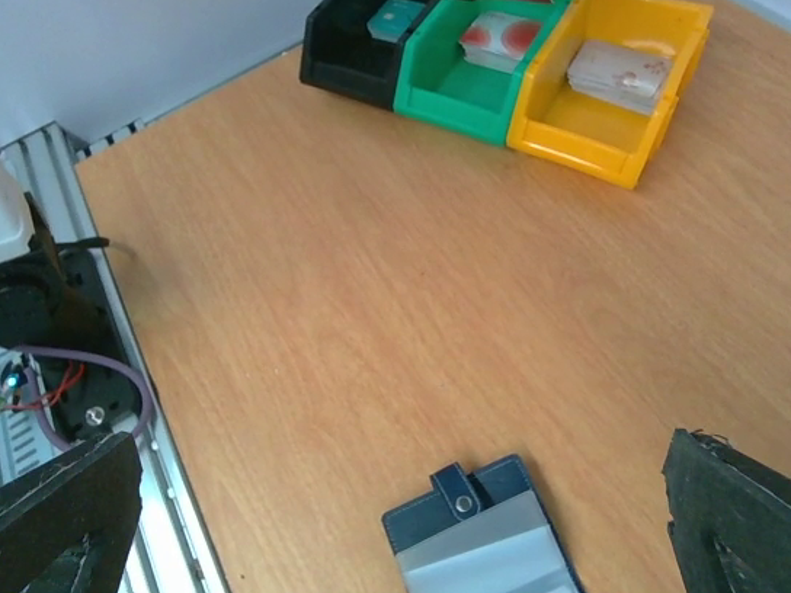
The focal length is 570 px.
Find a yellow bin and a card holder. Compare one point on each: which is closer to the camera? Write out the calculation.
Yellow bin: at (628, 18), depth ≈ 54.3 cm
Card holder: at (477, 550), depth ≈ 34.7 cm
Compare the depths: 34.7 < 54.3
Answer: card holder
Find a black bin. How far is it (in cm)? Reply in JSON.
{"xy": [329, 69], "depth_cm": 59.7}
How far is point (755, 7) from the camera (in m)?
0.61
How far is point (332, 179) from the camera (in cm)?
57.2
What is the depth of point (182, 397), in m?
0.47
